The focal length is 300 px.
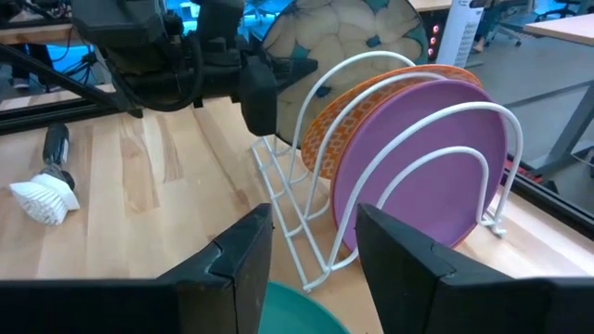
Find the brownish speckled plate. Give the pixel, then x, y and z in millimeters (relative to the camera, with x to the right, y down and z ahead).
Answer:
(345,37), at (56, -145, 344)

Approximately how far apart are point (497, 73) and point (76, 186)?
369.7cm

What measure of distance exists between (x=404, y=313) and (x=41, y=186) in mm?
469

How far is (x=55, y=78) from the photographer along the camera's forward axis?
56.6cm

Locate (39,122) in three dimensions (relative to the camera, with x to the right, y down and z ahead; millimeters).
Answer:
(-501, -82, 584)

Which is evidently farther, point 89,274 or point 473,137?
point 89,274

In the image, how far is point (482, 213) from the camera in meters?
0.315

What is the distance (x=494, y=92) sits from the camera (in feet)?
8.972

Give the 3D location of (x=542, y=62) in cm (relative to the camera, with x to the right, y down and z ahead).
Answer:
(273.4, -113.5, 332.2)

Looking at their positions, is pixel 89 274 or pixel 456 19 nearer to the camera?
pixel 89 274

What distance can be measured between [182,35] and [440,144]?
0.865ft

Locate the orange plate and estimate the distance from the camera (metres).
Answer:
(348, 117), 0.271 metres

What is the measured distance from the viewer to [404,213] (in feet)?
0.991

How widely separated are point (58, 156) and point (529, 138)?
8.451ft

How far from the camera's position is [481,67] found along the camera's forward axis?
3240mm

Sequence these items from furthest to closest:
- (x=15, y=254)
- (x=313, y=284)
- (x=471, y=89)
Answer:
1. (x=15, y=254)
2. (x=313, y=284)
3. (x=471, y=89)

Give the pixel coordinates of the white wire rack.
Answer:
(303,220)

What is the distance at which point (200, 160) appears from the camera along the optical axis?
0.491m

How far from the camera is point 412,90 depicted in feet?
0.807

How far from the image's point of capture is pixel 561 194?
5.316ft
